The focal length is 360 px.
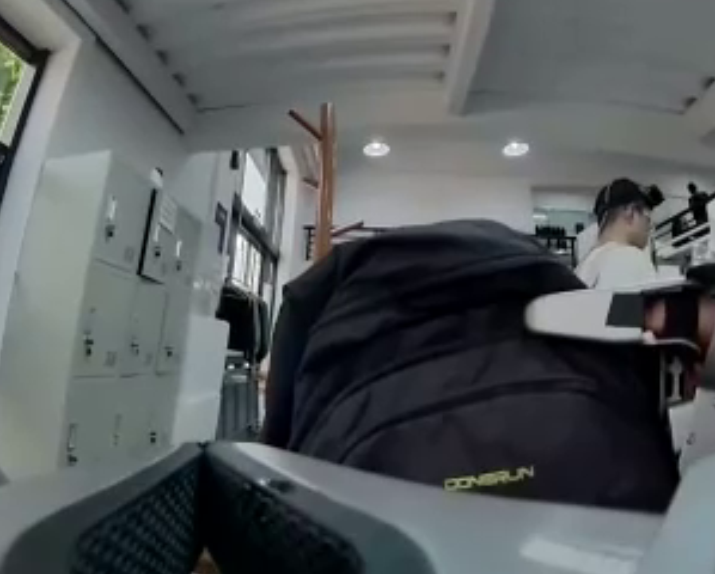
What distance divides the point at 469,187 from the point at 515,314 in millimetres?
7385

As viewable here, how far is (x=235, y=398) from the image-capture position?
109.91 inches

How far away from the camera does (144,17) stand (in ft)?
4.91

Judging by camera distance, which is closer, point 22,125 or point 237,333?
point 22,125

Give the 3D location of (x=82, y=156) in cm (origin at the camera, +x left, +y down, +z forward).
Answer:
(106.0, -54.3, 110.0)

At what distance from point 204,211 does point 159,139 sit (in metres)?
0.93

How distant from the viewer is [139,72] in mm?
1699

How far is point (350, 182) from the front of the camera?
723.1cm

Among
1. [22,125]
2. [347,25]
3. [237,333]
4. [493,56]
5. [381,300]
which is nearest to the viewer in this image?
[381,300]

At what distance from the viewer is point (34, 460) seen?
2.952 ft

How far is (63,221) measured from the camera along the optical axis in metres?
1.06

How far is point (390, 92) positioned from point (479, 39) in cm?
79.1

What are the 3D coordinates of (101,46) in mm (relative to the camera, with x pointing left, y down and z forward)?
(1290, -1374, 1402)

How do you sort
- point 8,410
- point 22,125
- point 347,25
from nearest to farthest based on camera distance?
point 8,410 → point 22,125 → point 347,25

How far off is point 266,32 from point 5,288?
6.459ft

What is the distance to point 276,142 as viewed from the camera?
2539 millimetres

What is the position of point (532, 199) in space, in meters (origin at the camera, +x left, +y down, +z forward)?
(-3.350, -1.568, 7.042)

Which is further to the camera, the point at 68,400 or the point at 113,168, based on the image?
the point at 113,168

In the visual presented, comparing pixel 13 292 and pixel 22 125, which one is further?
pixel 22 125

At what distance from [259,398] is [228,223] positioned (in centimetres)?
189.5

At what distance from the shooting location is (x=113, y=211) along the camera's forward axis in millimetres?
1145

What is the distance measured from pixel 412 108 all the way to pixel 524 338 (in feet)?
8.17

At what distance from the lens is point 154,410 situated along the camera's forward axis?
156.5 cm
